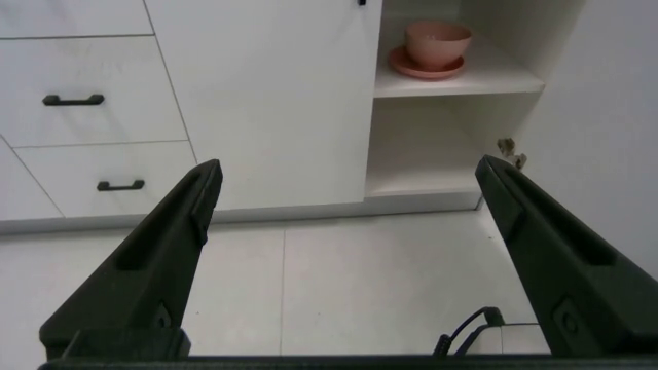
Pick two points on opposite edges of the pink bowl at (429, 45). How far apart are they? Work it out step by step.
Physical span ≈ 12.9 cm
Edge pixels: (406, 45), (468, 45)
Apparent span = 468 - 406 = 62 px
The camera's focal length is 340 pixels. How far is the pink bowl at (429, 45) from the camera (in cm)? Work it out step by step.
Depth = focal length × physical span / apparent span = 340 × 12.9 / 62 = 70.7 cm
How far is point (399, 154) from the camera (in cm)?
98.5
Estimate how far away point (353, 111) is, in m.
0.70
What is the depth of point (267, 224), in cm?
94.6
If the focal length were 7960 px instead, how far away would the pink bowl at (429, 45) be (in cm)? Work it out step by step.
Depth = focal length × physical span / apparent span = 7960 × 12.9 / 62 = 1656.2 cm
